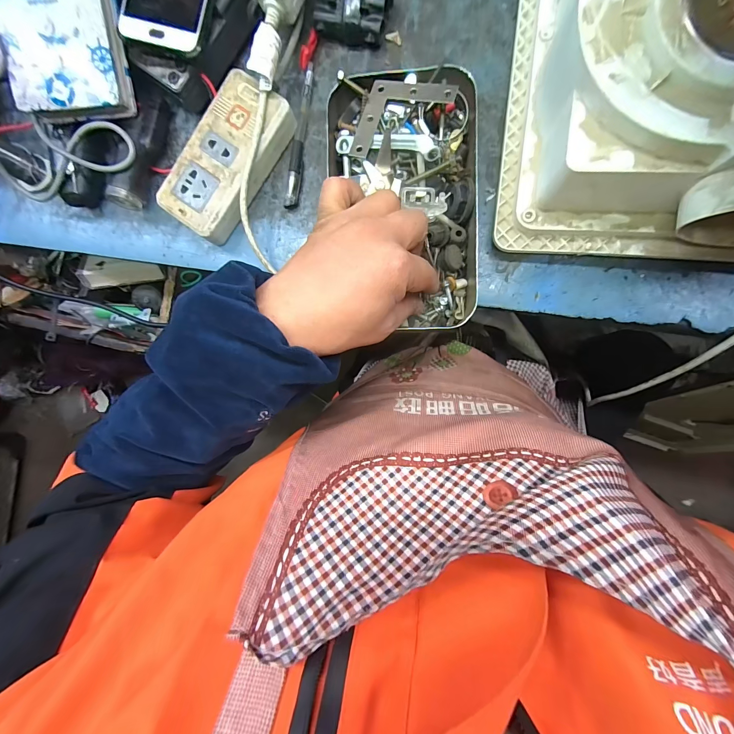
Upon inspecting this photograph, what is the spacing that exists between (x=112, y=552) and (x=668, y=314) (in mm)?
469

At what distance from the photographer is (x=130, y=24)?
281 millimetres

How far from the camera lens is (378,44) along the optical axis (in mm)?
312

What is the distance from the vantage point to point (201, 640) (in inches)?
5.46

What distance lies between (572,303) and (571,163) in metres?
0.124

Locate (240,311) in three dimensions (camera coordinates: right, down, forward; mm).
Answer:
(-75, -33, 190)

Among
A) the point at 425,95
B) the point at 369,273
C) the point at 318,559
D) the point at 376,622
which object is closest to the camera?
the point at 376,622

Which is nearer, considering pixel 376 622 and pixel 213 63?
pixel 376 622

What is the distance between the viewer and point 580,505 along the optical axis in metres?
0.133

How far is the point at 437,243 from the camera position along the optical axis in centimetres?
27.3

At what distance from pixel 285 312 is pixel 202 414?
8.9 cm

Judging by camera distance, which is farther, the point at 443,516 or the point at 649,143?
the point at 649,143

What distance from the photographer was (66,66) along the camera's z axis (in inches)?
11.30

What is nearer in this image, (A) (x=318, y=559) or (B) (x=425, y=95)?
(A) (x=318, y=559)

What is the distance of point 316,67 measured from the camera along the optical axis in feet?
1.051

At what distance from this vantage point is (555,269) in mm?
299

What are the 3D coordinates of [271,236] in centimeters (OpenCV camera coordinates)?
(-9.9, -13.6, 33.5)

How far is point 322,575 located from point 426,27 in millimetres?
459

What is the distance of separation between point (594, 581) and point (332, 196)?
0.249 m

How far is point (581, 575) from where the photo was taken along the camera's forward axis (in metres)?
0.105

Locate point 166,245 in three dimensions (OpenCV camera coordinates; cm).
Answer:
(-21.9, -13.3, 35.2)

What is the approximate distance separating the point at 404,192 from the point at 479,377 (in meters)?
0.180

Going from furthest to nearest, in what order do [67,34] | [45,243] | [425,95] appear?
[45,243]
[67,34]
[425,95]
